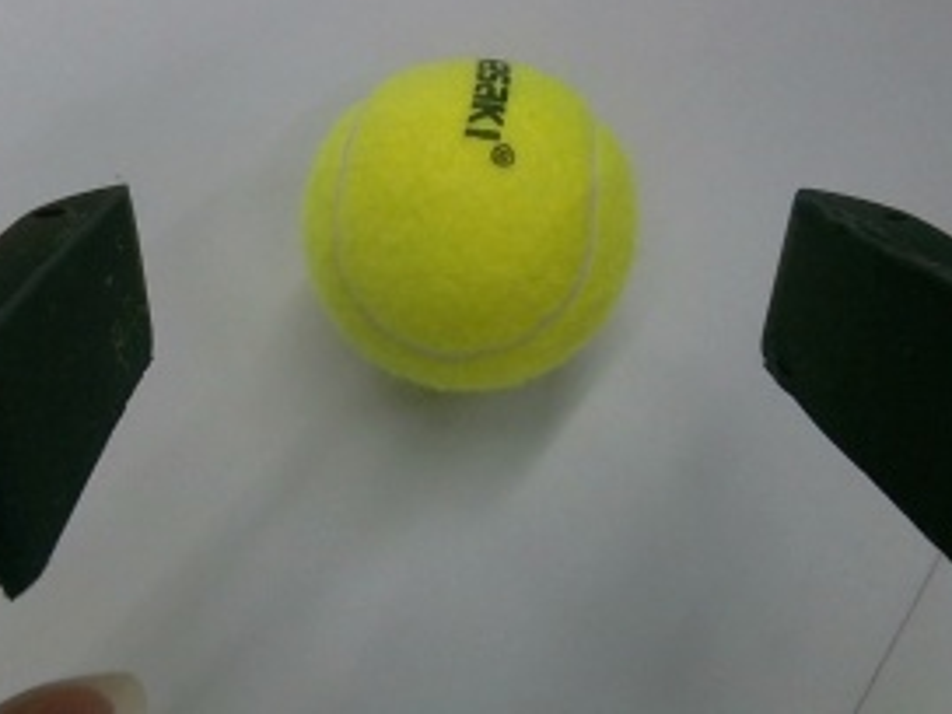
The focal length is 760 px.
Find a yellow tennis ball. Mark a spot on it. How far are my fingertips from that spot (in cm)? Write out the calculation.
Where the fingertips would meet: pixel (442, 260), depth ≈ 10.8 cm
Yellow tennis ball: pixel (467, 218), depth ≈ 12.5 cm
Forward = object depth − fingertip depth = 12.5 − 10.8 = 1.7 cm
Right of the fingertips ≈ 0.5 cm
Down from the fingertips ≈ -0.8 cm
Straight-line distance = √(forward² + right² + down²) = √(1.7² + 0.5² + (-0.8)²) = 1.9 cm
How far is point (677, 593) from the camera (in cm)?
16.0
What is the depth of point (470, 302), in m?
0.129
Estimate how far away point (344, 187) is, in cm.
13.6
